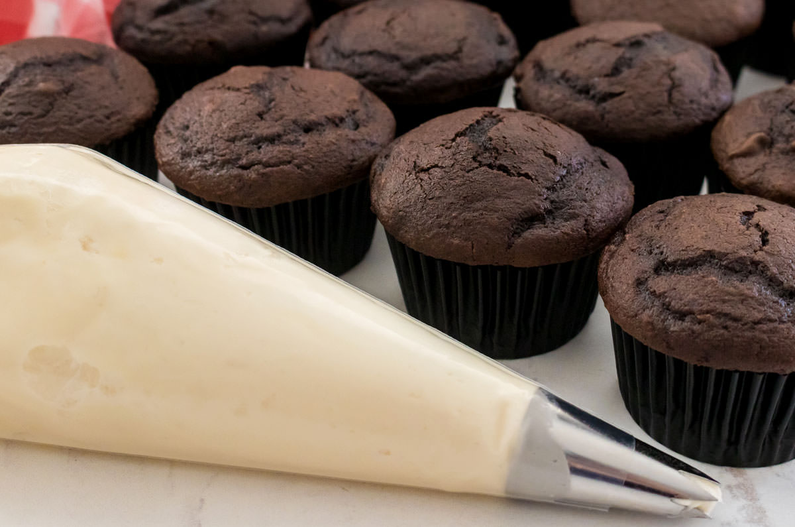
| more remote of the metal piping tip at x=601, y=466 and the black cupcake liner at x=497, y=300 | The black cupcake liner |
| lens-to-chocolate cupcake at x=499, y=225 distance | 0.31 metres |
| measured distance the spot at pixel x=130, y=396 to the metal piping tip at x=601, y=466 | 0.11 metres |
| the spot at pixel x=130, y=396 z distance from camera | 0.29 metres |
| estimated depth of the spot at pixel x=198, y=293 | 0.29 metres |
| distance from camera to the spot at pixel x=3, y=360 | 0.29 metres |
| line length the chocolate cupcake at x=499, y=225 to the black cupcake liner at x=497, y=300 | 0.03 metres |
